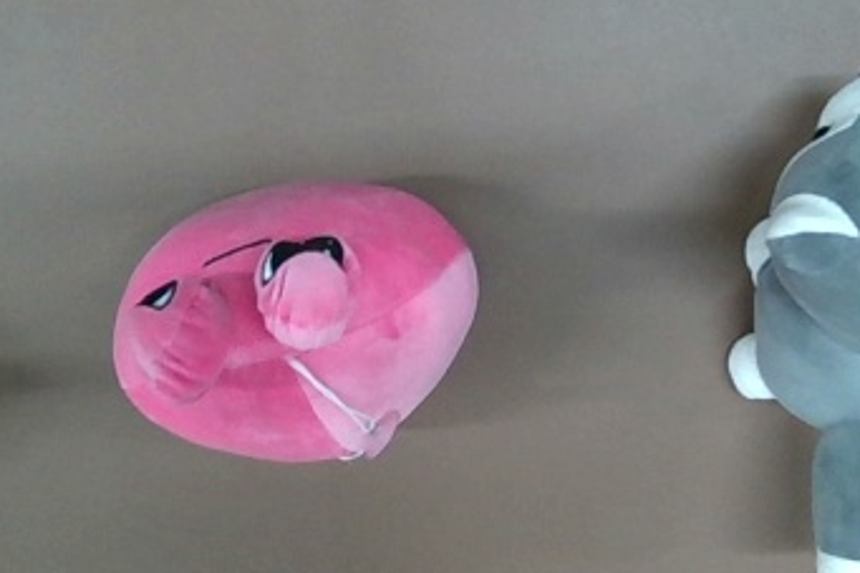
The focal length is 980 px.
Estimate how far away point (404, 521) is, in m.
0.619
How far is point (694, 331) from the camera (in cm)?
59.6
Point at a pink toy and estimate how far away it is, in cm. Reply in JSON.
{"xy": [296, 316], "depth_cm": 40.0}
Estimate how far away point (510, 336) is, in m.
0.597
